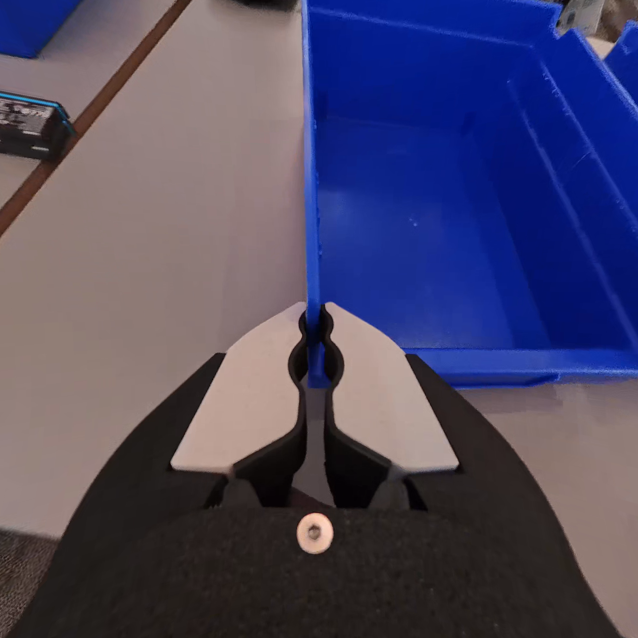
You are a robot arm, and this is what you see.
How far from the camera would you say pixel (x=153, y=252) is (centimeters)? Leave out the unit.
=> 21.9
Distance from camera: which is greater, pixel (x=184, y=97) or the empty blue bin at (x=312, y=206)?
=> pixel (x=184, y=97)
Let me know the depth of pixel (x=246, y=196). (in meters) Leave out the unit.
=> 0.253
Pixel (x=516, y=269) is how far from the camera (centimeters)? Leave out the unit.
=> 25.5
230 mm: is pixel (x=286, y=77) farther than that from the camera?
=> Yep
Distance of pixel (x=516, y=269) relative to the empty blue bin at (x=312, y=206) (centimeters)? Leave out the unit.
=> 21.2
